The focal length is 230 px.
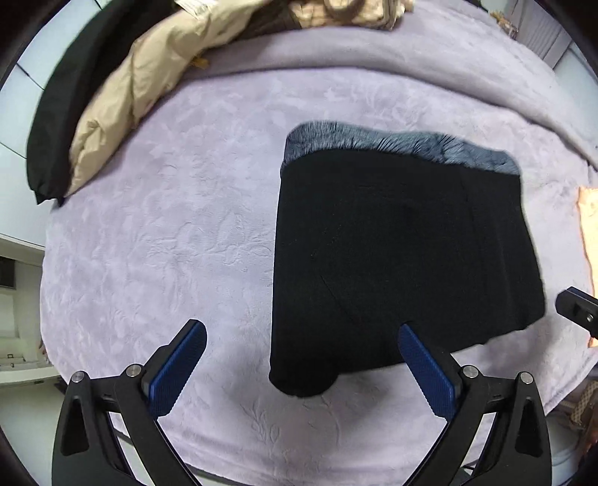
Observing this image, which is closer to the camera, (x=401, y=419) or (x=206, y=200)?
(x=401, y=419)

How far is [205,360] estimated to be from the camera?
20.0cm

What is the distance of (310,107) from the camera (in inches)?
9.59

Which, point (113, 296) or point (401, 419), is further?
point (113, 296)

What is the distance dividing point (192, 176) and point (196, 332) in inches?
8.20

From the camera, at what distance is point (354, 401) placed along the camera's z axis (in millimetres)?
176

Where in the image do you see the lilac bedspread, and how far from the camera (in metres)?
(179,224), 0.233 metres

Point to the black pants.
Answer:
[395,257]

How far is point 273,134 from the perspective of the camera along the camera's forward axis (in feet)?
0.792

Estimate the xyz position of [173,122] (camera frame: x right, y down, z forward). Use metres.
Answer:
(-0.194, -0.202, 0.271)

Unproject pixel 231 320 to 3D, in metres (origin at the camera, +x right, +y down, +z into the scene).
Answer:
(-0.065, 0.063, 0.207)

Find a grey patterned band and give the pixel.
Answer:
(404,144)

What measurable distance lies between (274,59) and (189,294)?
354 mm

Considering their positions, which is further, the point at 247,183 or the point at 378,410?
the point at 247,183

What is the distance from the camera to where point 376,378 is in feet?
0.587

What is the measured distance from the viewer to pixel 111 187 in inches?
10.31

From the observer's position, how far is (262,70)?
27.8 cm

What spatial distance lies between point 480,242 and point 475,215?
26 millimetres

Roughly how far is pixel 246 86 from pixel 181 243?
0.246 m

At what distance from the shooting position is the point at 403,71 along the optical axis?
240 millimetres
